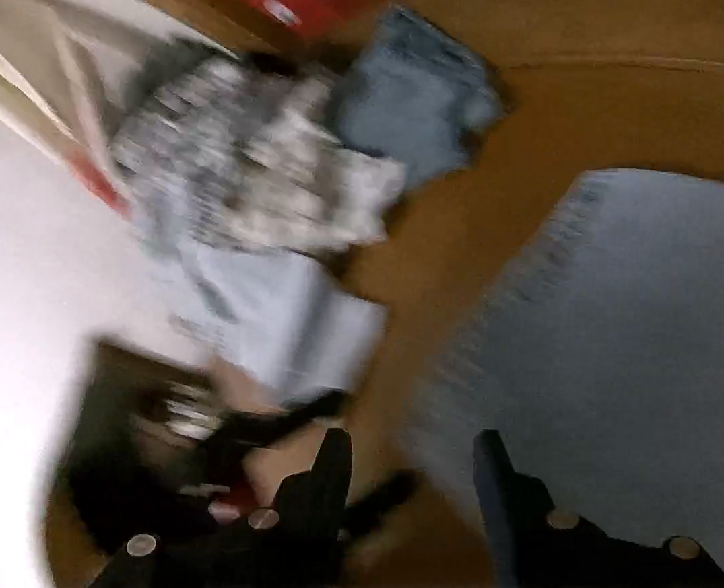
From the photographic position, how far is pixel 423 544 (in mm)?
225

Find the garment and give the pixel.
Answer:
(705, 373)

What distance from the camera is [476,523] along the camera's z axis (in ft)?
0.672

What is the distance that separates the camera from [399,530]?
0.798 ft

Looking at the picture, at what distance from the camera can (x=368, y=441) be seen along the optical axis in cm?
29.6

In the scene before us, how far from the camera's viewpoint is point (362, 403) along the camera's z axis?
0.316 m

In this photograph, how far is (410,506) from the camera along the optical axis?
0.244m
